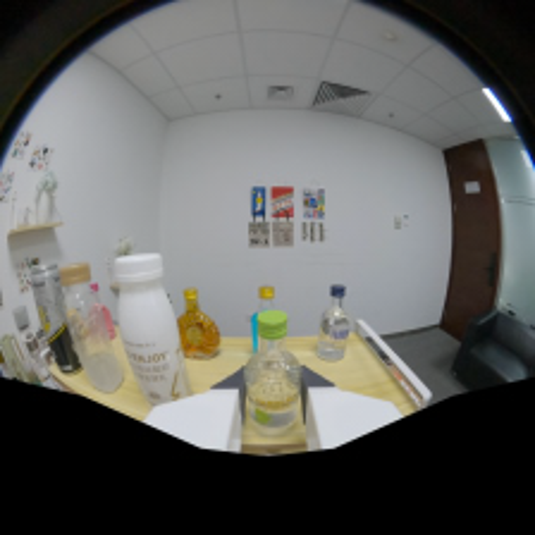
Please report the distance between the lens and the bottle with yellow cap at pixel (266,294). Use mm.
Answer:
approx. 239 millimetres
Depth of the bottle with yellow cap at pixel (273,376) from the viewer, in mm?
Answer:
approx. 104 millimetres
